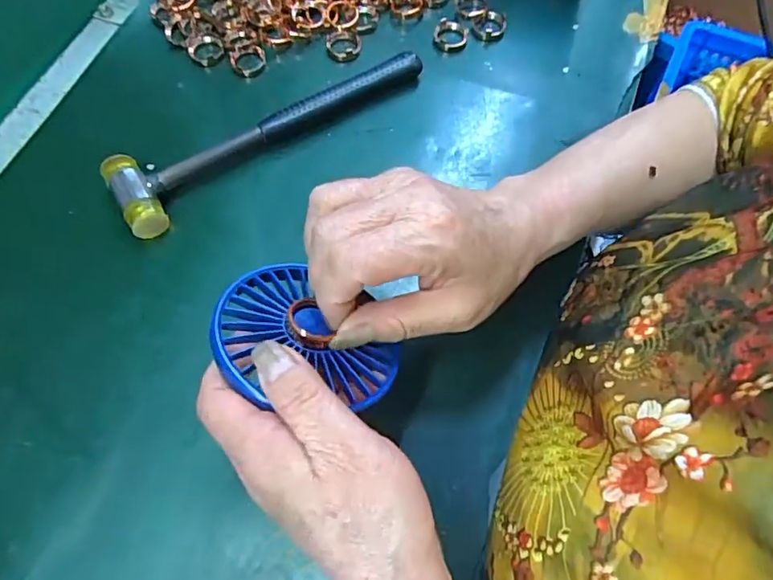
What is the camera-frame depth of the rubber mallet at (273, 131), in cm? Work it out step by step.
Opposite edges: (117, 205), (417, 54)
Physical size across the view ≈ 24.5 cm
Size in the image = √((417 − 117)² + (205 − 54)²) = 336 px
Focal length ≈ 530 px
Distance = focal length × physical size ÷ size in the image = 530 × 24.5 ÷ 336 = 38.6 cm
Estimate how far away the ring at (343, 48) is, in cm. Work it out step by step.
Opposite edges: (325, 46), (361, 46)
Physical size across the view ≈ 2.9 cm
Size in the image = 361 − 325 = 36 px
Distance = focal length × physical size ÷ size in the image = 530 × 2.9 ÷ 36 = 42.7 cm
